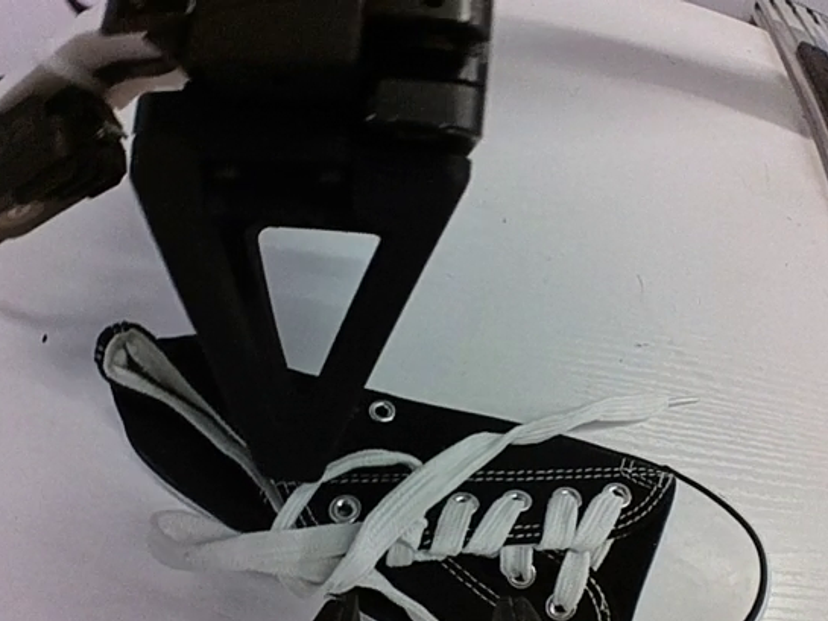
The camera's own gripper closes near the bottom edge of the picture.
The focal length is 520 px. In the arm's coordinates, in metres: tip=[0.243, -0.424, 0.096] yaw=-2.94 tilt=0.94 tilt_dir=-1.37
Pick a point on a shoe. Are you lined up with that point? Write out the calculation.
Shoe: at (447, 512)
Spot straight below the gripper: (435, 614)
Error right in the picture ≈ 0.003 m
Error up in the picture ≈ 0.029 m
Picture right, in the arm's axes = (cos(yaw), sin(yaw)) = (cos(-2.94), sin(-2.94)) = (-0.980, -0.200)
Picture up, in the arm's axes = (-sin(yaw), cos(yaw)) = (0.200, -0.980)
Move = error right · picture right + error up · picture up = 0.003 · (-0.980, -0.200) + 0.029 · (0.200, -0.980) = (0.003, -0.029) m
Goal = tip + move = (0.243, -0.424) + (0.003, -0.029) = (0.246, -0.453) m
Length of the move = √(0.003² + (-0.029)²) = 0.029 m
Lined up (within 0.02 m)? 0.029 ≥ 0.02, so no
